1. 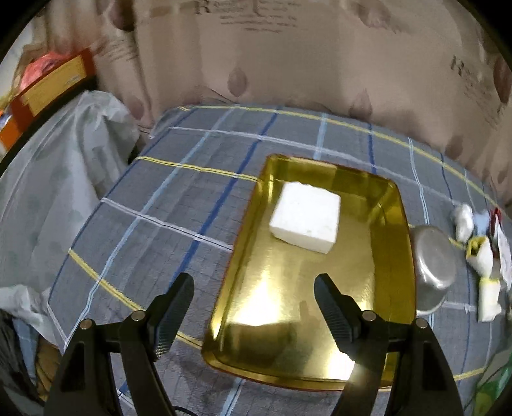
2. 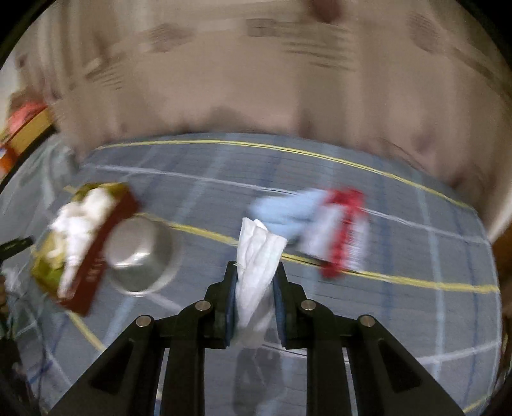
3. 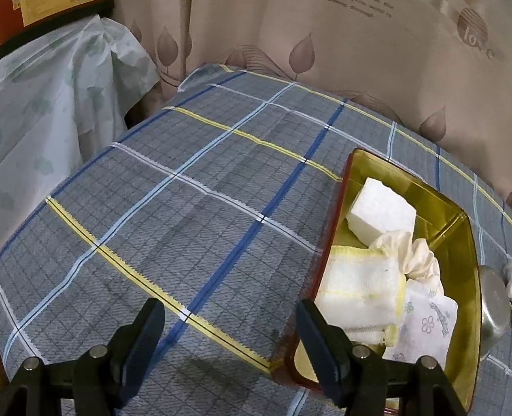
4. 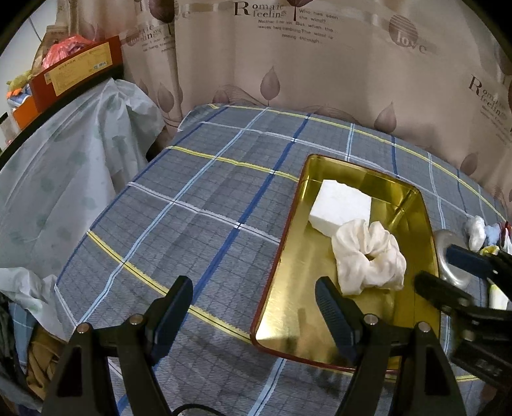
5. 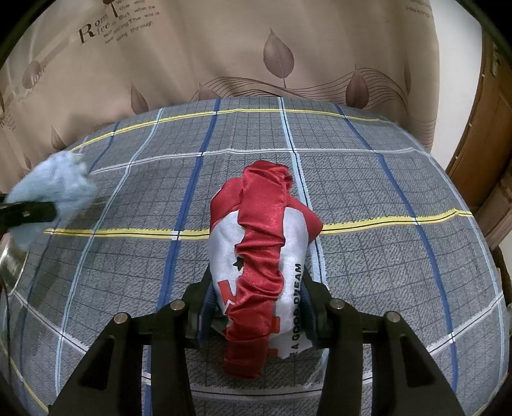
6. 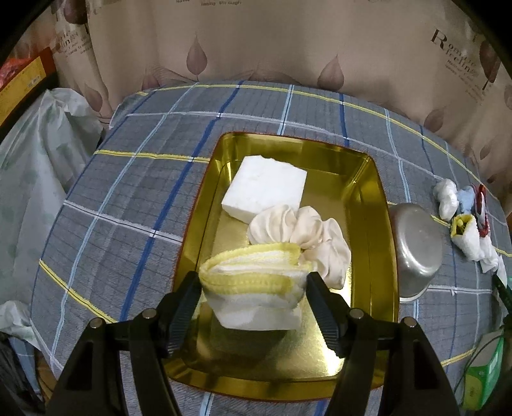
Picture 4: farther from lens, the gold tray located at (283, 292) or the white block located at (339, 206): white block
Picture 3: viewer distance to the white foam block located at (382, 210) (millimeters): 222
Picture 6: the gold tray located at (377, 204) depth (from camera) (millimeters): 168
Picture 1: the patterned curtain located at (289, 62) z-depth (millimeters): 323
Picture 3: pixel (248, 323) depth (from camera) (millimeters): 165
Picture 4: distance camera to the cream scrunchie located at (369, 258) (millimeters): 175
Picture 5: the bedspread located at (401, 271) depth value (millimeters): 108
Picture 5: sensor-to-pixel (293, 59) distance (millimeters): 246
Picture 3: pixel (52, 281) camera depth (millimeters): 151
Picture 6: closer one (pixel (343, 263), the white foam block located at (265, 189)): pixel (343, 263)
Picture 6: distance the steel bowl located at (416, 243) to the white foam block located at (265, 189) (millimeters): 166
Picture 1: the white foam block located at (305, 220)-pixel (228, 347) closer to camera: pixel (228, 347)
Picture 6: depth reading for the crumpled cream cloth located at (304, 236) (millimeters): 153
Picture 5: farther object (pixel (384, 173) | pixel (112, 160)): pixel (112, 160)
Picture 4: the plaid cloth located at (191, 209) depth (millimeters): 252
